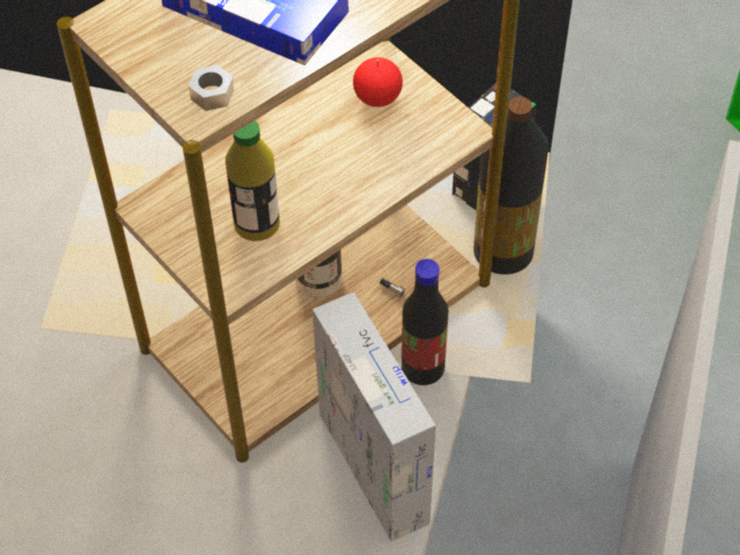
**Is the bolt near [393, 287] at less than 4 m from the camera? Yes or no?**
yes

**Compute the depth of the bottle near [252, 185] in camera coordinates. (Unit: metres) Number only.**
1.63

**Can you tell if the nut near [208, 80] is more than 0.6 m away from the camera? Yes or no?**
yes

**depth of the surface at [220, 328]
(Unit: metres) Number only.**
1.65

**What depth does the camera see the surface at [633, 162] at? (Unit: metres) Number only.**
3.26

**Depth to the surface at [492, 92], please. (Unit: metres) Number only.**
2.05

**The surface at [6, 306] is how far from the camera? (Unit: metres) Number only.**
2.05

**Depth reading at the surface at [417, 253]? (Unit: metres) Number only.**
2.08

